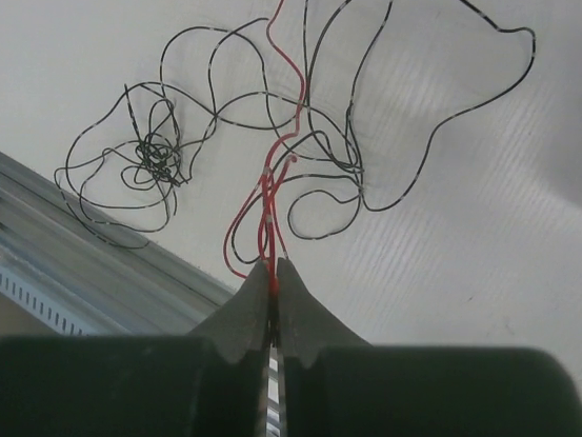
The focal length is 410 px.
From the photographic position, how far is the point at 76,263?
0.398m

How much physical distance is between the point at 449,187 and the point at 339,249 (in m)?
0.084

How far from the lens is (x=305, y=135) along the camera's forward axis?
279 millimetres

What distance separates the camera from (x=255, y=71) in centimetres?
28.0

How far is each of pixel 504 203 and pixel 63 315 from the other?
1.395ft

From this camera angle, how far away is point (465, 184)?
9.92 inches

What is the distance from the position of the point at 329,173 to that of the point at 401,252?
0.071 metres

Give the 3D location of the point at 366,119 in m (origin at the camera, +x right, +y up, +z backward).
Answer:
(0.048, 0.063, -0.263)

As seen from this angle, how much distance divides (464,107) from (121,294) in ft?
1.080

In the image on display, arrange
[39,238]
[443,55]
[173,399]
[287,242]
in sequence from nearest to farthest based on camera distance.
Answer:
1. [173,399]
2. [443,55]
3. [287,242]
4. [39,238]

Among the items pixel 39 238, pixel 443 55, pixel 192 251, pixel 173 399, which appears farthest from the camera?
pixel 39 238

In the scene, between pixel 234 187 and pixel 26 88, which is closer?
pixel 234 187

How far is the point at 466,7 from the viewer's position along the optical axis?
229 millimetres

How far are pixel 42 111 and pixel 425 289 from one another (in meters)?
0.357

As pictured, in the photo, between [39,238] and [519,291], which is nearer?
[519,291]

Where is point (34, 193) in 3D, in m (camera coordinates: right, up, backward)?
(-0.256, 0.025, -0.397)

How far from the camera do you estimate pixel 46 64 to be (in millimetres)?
346

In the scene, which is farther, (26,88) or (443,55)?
(26,88)

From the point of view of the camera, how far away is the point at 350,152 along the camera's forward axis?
0.271 meters

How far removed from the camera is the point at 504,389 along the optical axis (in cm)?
3.2

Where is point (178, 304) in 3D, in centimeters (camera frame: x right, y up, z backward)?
(-10.1, -7.7, -36.2)

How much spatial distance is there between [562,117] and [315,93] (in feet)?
0.462

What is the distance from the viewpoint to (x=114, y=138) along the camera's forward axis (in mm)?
339
